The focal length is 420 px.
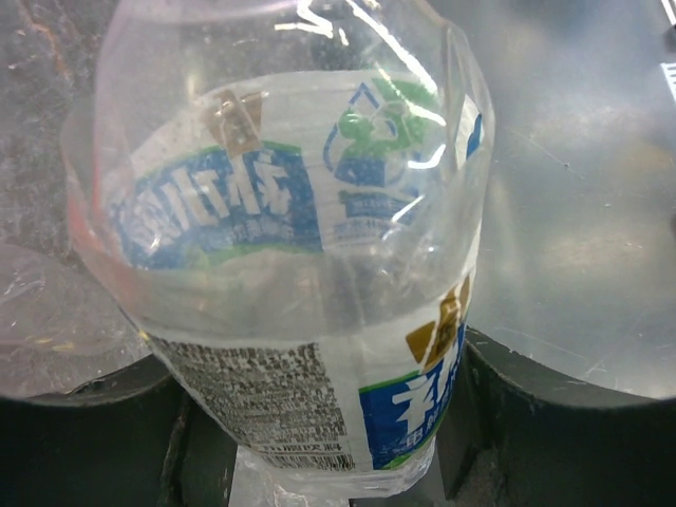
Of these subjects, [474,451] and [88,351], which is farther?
[88,351]

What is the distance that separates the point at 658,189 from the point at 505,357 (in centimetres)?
52.9

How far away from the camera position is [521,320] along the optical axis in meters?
0.427

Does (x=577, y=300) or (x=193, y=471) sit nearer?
(x=193, y=471)

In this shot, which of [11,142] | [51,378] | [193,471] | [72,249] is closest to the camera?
[193,471]

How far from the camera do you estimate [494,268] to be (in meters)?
0.440

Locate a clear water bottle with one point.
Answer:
(306, 264)

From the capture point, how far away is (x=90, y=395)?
0.230 ft

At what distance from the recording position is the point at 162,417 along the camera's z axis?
7.5 cm

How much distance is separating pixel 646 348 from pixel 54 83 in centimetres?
70.9

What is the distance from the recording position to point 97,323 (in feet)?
1.296

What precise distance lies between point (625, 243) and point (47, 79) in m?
0.680

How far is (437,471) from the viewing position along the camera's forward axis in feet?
1.244

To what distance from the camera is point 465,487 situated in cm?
9.6

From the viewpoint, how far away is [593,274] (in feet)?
1.468

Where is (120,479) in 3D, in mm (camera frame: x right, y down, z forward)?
(-35, 35, 64)

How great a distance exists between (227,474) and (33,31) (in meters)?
0.590

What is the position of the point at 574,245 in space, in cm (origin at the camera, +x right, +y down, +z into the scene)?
(25.4, -1.0, 45.5)
